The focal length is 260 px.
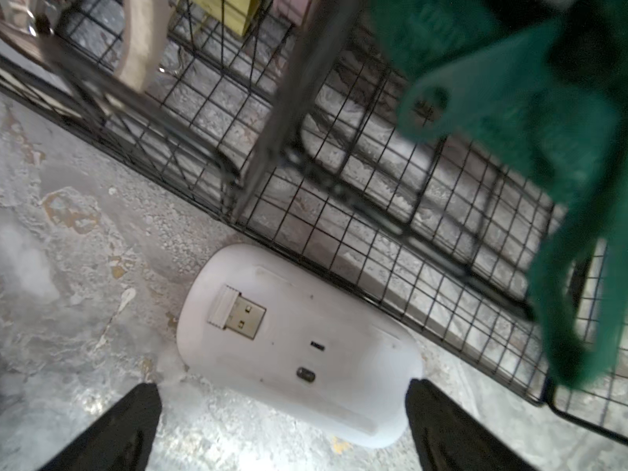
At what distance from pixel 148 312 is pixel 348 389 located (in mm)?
90

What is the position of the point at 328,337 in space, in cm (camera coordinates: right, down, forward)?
(0.5, 3.9, 10.8)

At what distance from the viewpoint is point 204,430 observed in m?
0.111

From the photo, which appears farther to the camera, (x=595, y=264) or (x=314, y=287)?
(x=595, y=264)

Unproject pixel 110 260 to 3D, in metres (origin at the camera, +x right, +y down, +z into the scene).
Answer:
(-0.086, 0.010, 0.102)

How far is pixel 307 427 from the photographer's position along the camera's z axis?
0.127 meters

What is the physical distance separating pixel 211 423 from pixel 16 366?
8.0 cm

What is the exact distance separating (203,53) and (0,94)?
0.083 m

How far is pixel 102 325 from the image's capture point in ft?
0.327

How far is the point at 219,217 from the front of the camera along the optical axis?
4.66 inches

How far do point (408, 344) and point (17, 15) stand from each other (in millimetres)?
193

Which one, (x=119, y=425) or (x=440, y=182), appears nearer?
(x=119, y=425)

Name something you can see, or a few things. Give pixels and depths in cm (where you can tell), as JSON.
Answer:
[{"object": "mouse", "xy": [292, 342], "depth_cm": 10.3}, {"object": "black wire basket", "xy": [361, 203]}, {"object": "desk", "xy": [14, 244], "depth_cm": 9.1}, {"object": "green tray", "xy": [524, 102]}]

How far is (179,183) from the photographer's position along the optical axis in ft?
0.371

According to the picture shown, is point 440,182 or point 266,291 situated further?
point 440,182

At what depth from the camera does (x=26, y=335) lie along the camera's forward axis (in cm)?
9.0

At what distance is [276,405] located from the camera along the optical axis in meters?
0.100

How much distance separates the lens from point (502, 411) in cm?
16.9
